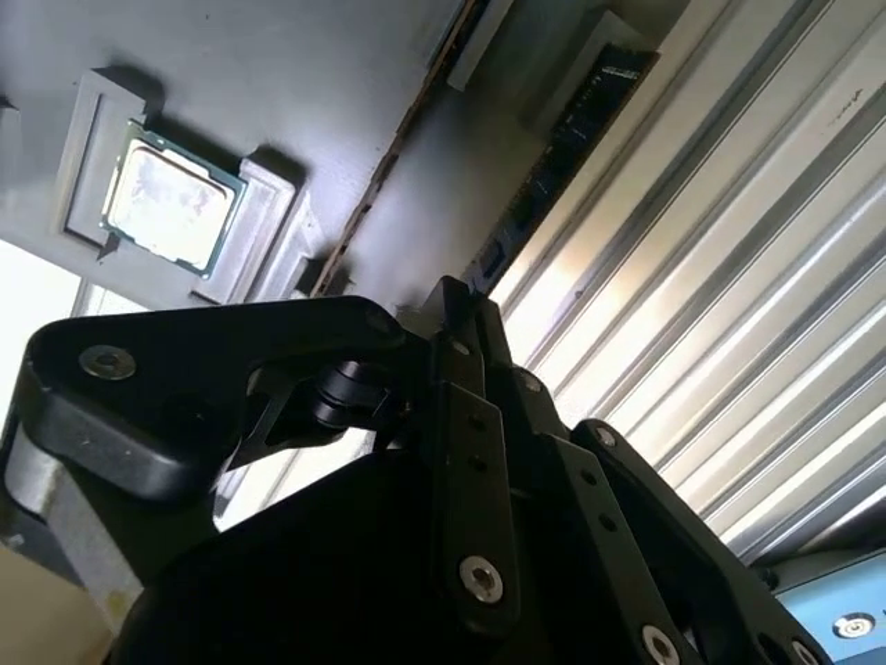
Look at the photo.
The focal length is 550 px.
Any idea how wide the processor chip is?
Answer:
Roughly 1.4 in.
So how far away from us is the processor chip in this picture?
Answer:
Roughly 6.6 in.
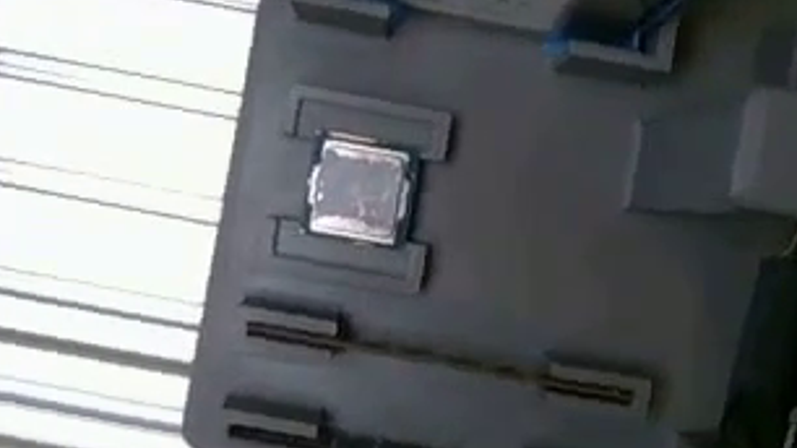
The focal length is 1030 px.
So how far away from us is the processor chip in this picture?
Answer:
Roughly 14.1 in.
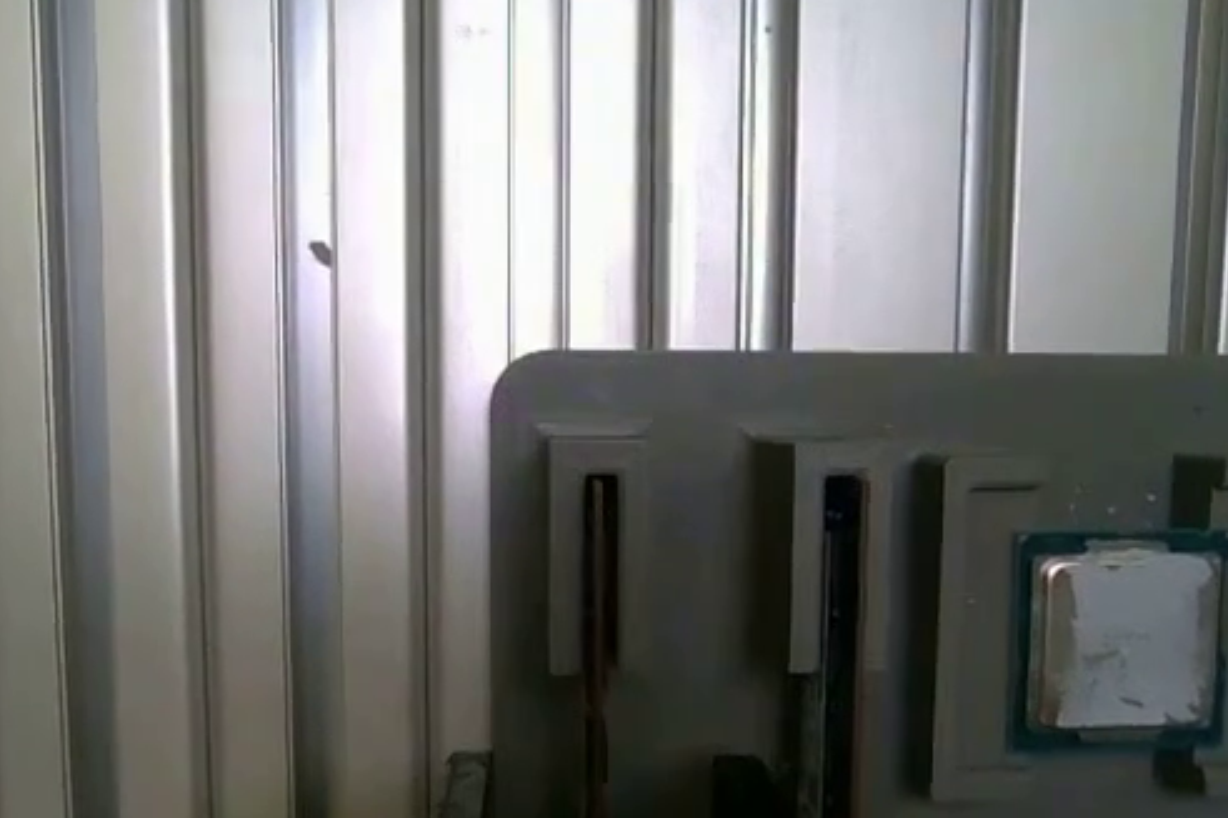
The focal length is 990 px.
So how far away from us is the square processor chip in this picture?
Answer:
Roughly 6.3 in.
